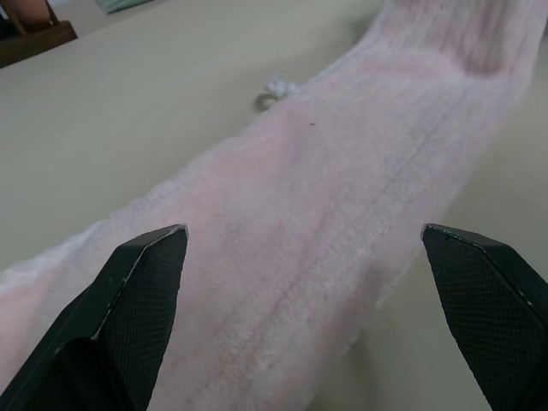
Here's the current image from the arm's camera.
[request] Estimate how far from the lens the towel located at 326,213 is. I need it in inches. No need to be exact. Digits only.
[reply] 6
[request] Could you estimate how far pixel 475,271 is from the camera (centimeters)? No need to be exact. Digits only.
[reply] 8
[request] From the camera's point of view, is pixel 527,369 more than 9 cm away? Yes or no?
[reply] No.
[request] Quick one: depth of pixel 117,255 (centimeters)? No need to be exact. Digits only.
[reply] 7
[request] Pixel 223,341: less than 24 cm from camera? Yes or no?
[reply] Yes.
